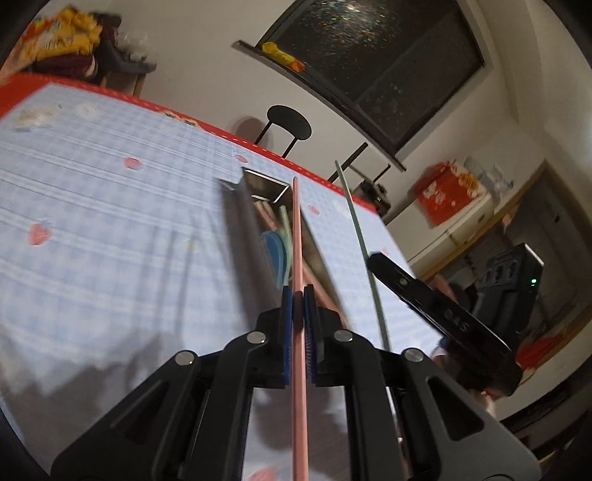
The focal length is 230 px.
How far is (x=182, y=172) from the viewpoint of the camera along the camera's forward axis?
0.959 ft

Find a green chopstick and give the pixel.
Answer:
[356,222]

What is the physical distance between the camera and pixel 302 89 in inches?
41.66

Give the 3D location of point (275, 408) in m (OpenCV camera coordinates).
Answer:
(-0.020, 0.159, 0.168)

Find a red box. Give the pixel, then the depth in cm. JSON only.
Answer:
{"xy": [448, 192], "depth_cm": 160.0}

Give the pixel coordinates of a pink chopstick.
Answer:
[298,229]

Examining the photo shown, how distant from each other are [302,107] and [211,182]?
41.95 inches

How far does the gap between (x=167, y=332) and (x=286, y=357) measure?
0.456ft

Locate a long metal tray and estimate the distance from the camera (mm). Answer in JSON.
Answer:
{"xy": [265, 181], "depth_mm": 357}

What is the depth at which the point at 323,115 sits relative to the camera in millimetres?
1223

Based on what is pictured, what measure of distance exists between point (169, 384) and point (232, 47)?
4.020 feet

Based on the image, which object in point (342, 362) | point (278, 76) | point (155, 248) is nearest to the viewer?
point (342, 362)

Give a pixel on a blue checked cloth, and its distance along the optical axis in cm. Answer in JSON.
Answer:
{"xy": [110, 221], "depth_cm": 17.5}

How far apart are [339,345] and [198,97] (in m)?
1.247

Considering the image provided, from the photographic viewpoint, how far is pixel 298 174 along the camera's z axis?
0.557 metres

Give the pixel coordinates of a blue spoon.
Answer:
(273, 248)

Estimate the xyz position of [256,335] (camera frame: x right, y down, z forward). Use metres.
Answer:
(-0.015, 0.037, 0.080)

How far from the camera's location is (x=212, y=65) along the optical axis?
82.1 centimetres

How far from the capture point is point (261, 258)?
0.811 ft

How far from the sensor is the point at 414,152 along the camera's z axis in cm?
162.6

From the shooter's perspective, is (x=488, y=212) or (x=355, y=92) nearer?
(x=355, y=92)

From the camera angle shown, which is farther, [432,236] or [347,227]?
[432,236]

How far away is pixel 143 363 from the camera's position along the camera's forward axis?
4.96 inches
